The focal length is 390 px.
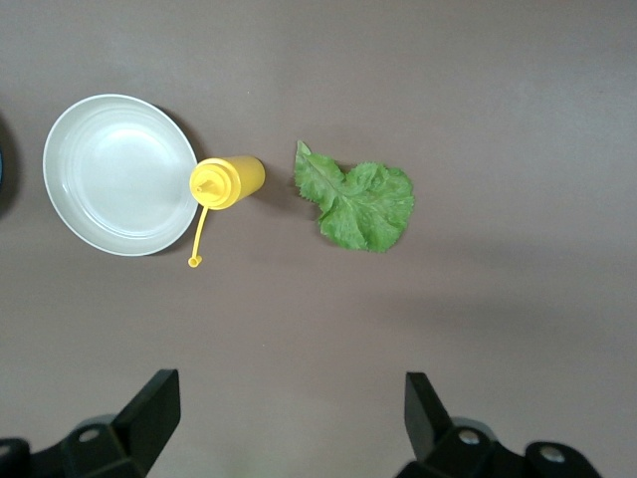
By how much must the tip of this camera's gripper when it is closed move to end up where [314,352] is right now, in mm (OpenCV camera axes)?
(1, 97, 380)

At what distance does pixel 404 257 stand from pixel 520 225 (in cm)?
15.0

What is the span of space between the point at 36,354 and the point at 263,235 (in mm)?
394

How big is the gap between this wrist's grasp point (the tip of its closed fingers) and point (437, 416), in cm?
6.7

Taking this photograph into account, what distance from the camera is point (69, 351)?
1.849ft

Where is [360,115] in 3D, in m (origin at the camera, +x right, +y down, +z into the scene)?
(0.048, -0.151, 0.463)

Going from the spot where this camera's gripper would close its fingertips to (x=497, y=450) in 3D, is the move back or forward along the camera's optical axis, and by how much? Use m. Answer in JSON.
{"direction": "back", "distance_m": 0.062}

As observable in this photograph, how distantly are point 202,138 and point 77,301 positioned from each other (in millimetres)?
299

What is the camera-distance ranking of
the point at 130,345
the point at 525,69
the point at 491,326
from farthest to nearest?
the point at 130,345, the point at 491,326, the point at 525,69

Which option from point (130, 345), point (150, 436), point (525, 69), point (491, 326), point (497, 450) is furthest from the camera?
point (130, 345)

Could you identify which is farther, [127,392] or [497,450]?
[127,392]

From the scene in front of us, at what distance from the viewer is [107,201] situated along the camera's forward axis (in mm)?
498

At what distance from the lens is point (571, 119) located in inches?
17.75

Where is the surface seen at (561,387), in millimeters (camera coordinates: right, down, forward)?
(339, 207, 536)

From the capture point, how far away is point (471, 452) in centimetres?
9.8

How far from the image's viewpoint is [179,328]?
21.47 inches

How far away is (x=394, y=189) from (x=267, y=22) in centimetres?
24.6

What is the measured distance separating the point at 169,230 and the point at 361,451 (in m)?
0.429

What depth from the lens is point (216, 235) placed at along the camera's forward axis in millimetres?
509

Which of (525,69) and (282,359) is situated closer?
(525,69)

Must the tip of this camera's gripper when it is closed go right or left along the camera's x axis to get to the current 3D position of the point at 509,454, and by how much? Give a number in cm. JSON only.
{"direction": "right", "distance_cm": 6.3}

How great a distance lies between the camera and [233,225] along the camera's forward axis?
50.5cm

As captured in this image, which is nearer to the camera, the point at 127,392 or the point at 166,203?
the point at 166,203

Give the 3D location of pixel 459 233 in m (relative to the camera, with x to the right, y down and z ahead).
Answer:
(0.177, -0.009, 0.491)

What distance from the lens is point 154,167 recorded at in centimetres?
48.5

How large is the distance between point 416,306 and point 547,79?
0.316m

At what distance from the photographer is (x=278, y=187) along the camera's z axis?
1.607 feet
